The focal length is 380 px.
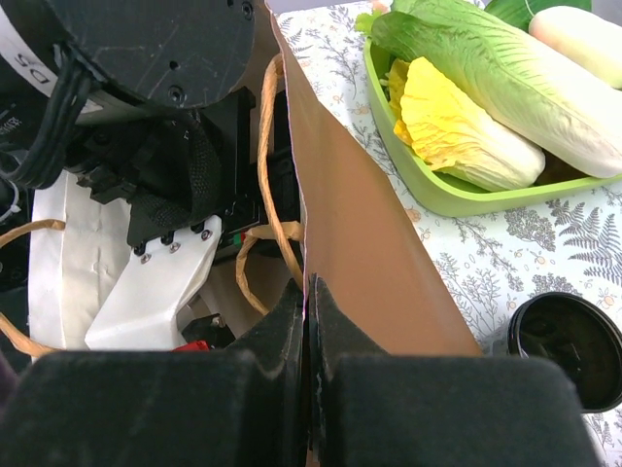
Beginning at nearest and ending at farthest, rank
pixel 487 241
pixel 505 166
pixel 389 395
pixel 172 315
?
pixel 389 395 < pixel 172 315 < pixel 505 166 < pixel 487 241

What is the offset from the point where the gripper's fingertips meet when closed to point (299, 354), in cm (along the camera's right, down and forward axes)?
(-0.1, 0.6, -6.6)

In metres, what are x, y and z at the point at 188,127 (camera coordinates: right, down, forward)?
(-0.054, -0.048, 0.165)

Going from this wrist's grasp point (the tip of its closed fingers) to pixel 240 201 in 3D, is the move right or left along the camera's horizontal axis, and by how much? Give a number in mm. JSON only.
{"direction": "left", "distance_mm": 30}

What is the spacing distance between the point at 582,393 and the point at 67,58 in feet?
1.229

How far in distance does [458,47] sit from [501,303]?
0.885ft

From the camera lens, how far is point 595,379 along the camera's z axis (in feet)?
0.987

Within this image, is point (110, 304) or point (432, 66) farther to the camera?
point (432, 66)

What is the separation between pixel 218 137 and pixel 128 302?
0.284 feet

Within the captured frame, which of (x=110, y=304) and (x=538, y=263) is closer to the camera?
(x=110, y=304)

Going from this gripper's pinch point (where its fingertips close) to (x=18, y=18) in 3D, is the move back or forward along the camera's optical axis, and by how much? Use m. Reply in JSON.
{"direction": "back", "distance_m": 0.069}

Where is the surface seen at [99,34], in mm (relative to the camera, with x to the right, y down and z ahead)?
(-45, -43, 80)

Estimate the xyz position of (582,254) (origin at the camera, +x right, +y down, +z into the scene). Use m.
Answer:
(0.320, 0.020, 0.446)

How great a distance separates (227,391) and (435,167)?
1.311ft

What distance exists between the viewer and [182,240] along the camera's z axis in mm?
178

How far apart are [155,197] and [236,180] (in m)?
0.037

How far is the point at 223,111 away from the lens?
197 millimetres

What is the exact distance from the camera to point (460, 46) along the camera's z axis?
1.245 feet

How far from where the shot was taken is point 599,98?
35.2 cm

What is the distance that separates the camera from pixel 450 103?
37.3 cm

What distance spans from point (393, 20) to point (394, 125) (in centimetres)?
10.8

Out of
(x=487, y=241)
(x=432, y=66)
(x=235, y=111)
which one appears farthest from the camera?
(x=487, y=241)

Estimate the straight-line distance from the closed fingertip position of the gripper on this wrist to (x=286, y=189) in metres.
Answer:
0.050

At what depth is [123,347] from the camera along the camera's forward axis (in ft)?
0.520

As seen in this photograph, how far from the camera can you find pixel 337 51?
576mm

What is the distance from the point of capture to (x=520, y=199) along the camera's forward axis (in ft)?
1.313
